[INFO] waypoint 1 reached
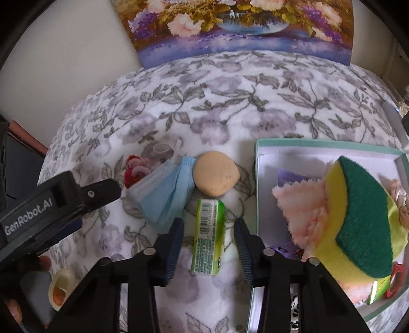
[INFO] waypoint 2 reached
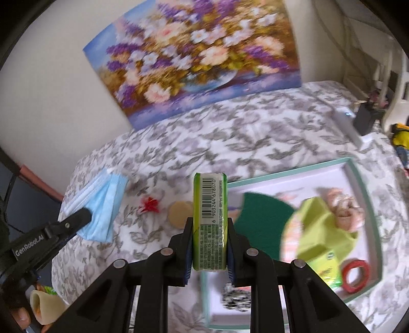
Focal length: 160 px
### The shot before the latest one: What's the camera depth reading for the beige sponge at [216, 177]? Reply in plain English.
16.7 centimetres, roughly.

